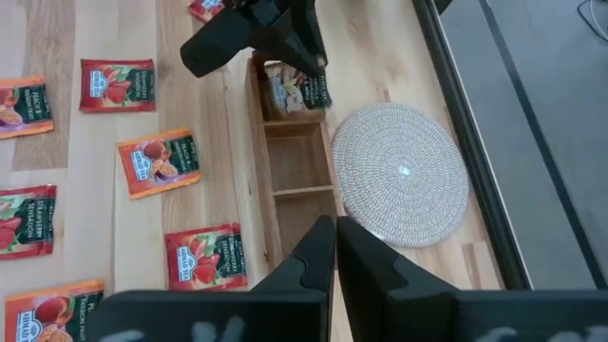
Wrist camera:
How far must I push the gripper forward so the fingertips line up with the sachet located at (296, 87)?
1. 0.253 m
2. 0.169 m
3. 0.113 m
1
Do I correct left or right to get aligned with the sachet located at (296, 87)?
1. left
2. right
1
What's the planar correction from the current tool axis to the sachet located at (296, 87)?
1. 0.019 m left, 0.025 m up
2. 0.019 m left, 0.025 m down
1
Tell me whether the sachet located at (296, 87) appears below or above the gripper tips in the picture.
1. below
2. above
2
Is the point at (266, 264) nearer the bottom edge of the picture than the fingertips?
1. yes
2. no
1
